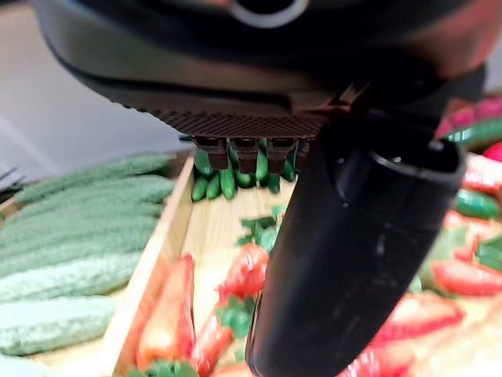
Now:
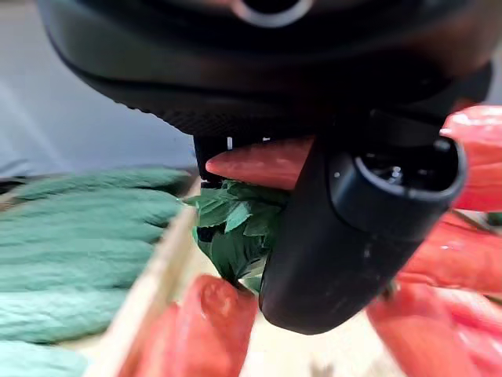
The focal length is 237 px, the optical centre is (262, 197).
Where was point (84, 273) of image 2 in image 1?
[100, 246]
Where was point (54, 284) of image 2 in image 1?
[75, 258]
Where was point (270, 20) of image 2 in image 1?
on the gripper
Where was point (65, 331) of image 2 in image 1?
[94, 292]
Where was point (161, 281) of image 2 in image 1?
[169, 241]
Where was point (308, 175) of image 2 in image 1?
on the gripper
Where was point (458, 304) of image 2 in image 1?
hidden
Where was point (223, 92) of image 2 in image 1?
on the gripper
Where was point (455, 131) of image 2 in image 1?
hidden
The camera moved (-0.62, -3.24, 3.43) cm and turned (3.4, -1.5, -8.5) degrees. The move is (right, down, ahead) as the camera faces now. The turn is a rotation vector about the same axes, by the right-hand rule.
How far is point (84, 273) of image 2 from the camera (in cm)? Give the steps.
Match in image 1: (100, 246)
Lens distortion: small
Without the rotation = (100, 246) rotated by (-3.4, 1.5, 8.5) degrees = (101, 236)
Parallax in y = 236 - 273 = -37 px
Pixels from centre = 236 - 197 = 39 px
Depth = (focal length * move down - pixels from centre * move ahead) / parallax = (237 * (-3.24) - 39 * 3.43) / (-37) = (-767.88 - 133.77) / (-37) = -901.65 / (-37) = 24.4 cm
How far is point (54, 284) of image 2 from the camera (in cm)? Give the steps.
Match in image 1: (75, 258)
Lens distortion: small
Without the rotation = (75, 258) rotated by (-3.4, 1.5, 8.5) degrees = (75, 244)
Parallax in y = 244 - 284 = -40 px
Pixels from centre = 244 - 197 = 47 px
Depth = (focal length * move down - pixels from centre * move ahead) / parallax = (237 * (-3.24) - 47 * 3.43) / (-40) = (-767.88 - 161.21) / (-40) = -929.09 / (-40) = 23.2 cm
